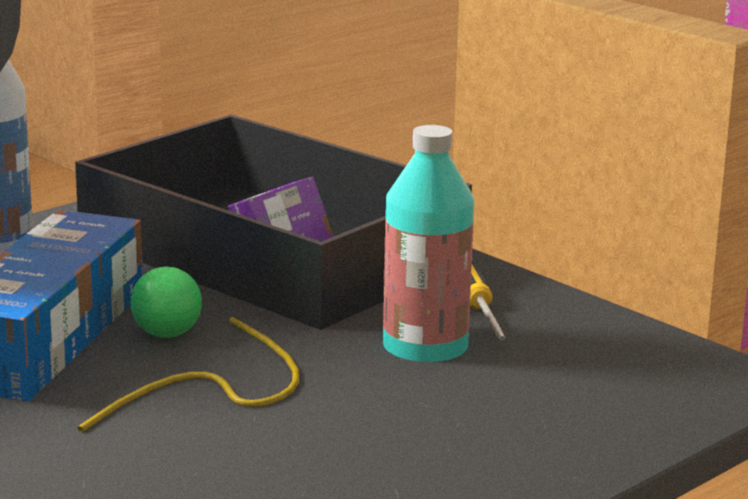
the bottle at <428, 253> observed depth (m) = 1.3
the ball at <166, 302> camera distance (m) = 1.4
depth reading for the box at <62, 294> (m) = 1.3
d(the bottle at <428, 253>, the box at <62, 294>) (m) = 0.3
the point at <132, 122> depth estimate (m) = 3.8
the point at <557, 33> depth estimate (m) = 2.7
closest between the point at <322, 299> and the point at <153, 128> = point at <322, 299>
